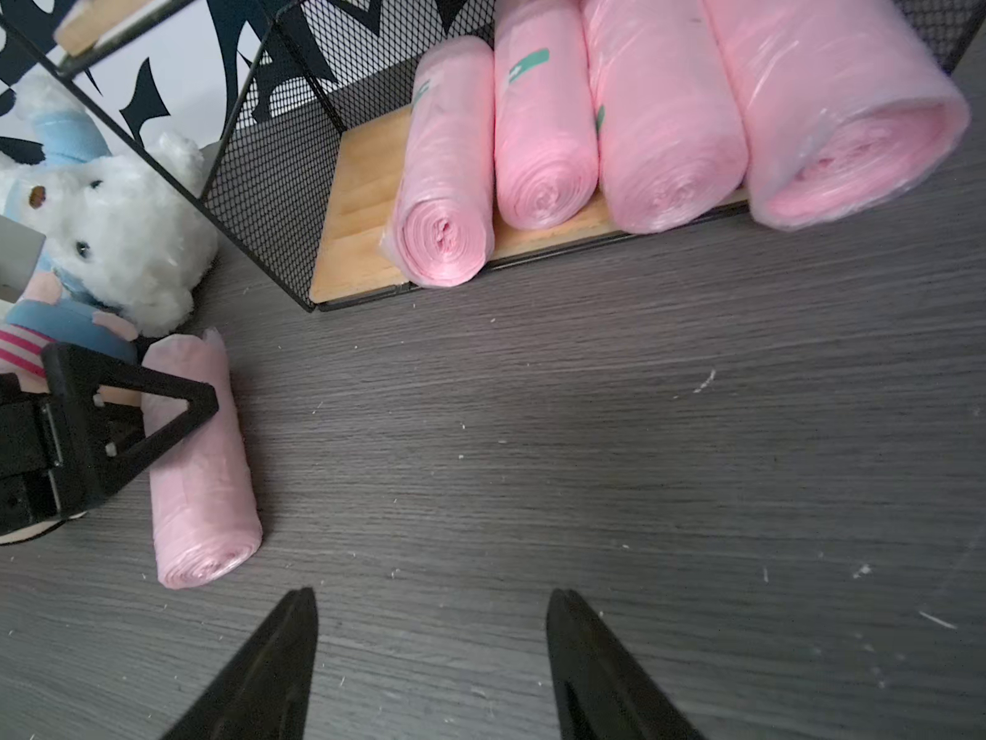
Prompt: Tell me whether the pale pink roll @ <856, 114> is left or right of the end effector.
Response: Pretty sure it's right.

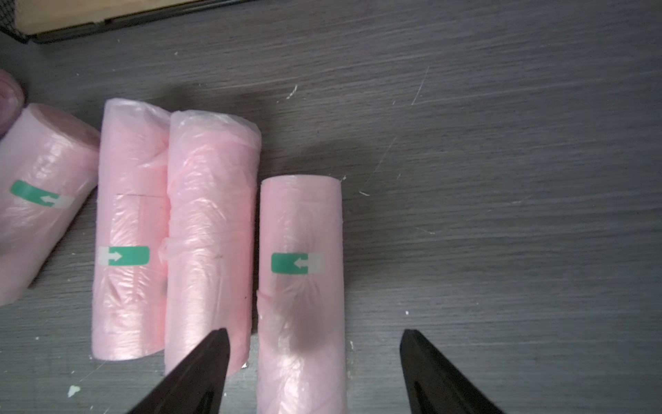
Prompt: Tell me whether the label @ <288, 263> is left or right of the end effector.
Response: Pretty sure it's left.

